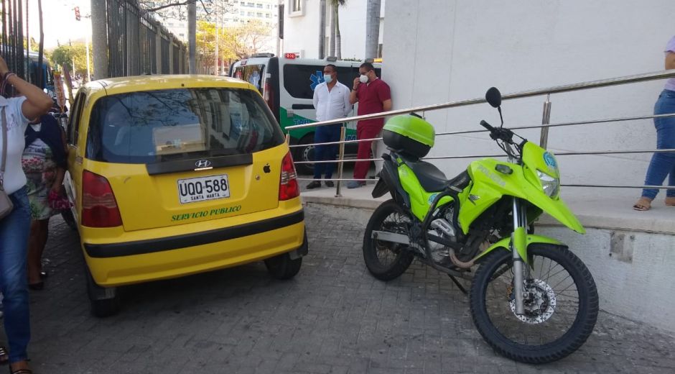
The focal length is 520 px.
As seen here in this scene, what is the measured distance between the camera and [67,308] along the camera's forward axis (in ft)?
12.7

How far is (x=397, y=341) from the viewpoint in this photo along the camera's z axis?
332 cm

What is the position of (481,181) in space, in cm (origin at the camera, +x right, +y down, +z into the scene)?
(91, -3, 329)

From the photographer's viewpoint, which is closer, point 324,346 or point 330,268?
point 324,346

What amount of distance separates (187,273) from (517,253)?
83.7 inches

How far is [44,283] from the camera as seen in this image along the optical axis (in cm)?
430

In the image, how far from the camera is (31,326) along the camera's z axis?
3.59 m

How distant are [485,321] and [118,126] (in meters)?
2.70

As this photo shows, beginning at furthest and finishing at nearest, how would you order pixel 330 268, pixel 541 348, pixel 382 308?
1. pixel 330 268
2. pixel 382 308
3. pixel 541 348

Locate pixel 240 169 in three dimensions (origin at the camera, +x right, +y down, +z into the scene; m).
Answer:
(-0.69, -0.12, 3.71)

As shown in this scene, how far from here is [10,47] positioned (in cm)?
495

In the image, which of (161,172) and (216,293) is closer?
(161,172)

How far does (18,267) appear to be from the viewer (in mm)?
2875

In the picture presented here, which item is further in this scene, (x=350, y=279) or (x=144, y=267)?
(x=350, y=279)

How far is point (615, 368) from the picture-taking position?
9.80ft

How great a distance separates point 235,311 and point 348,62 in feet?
23.5

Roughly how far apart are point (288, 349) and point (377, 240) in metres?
1.45

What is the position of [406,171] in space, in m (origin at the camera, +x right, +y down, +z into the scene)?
(0.53, -0.12, 4.06)

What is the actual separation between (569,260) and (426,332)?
105 cm

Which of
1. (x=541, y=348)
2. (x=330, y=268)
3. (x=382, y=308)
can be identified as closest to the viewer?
(x=541, y=348)

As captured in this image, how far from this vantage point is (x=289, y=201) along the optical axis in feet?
12.9

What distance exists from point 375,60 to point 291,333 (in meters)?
11.5

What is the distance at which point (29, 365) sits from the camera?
3035 millimetres
